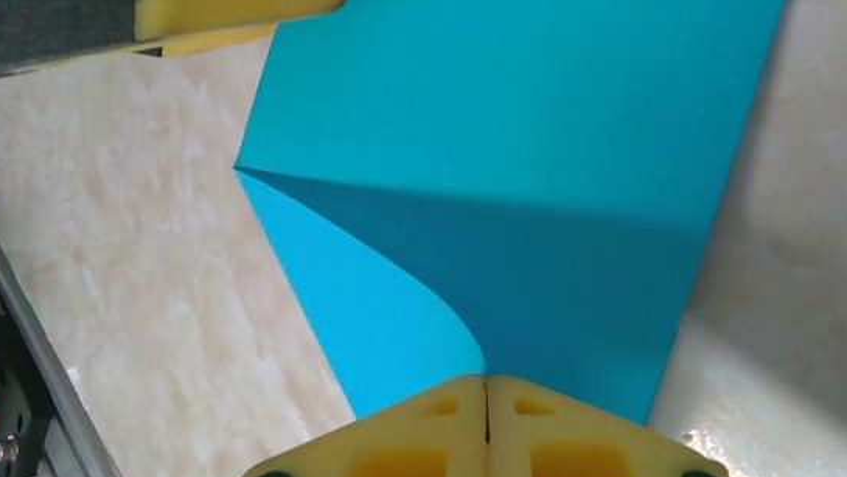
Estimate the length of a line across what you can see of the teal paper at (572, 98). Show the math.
True span ≈ 8.9 cm
Endpoints: (300, 22), (735, 145)
Span in pixels = √((735 - 300)² + (145 - 22)²) = 452 px
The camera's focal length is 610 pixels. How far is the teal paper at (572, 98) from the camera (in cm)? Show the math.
Depth = focal length · true span / span in pixels = 610 · 8.9 / 452 = 12.0 cm
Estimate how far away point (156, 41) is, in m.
0.096
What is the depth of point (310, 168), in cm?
12.4
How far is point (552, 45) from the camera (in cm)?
11.4
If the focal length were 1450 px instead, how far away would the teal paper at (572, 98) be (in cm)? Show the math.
Depth = focal length · true span / span in pixels = 1450 · 8.9 / 452 = 28.6 cm
